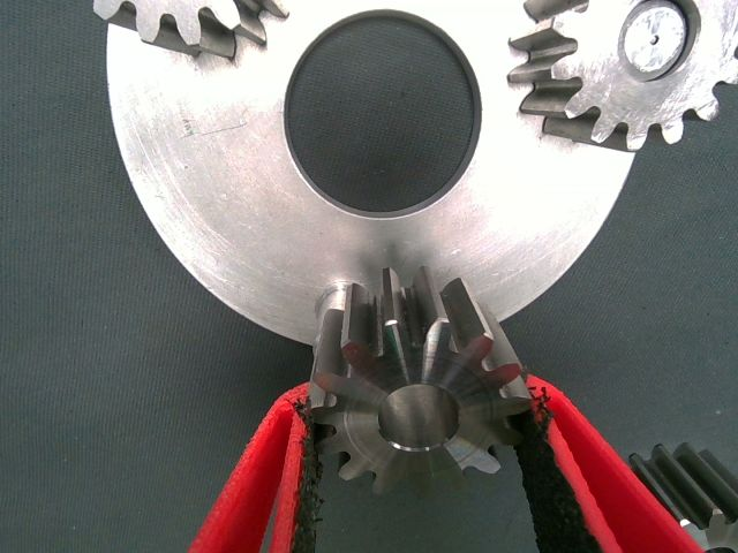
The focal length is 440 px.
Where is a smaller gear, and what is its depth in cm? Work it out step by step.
Pixel: (419, 386)
Edge pixels: (310, 392), (518, 361)
Span in the image = sqrt((518 - 310)**2 + (392 - 361)**2) = 210 px
Physical span ~ 3.8 cm
Depth = focal length * physical span / span in the image = 440 * 3.8 / 210 = 8.0 cm
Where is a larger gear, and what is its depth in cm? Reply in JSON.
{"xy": [618, 69], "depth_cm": 8.6}
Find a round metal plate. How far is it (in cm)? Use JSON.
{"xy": [226, 196], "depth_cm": 11.8}
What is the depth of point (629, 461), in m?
0.171
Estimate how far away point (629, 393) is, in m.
0.159
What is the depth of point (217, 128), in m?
0.111
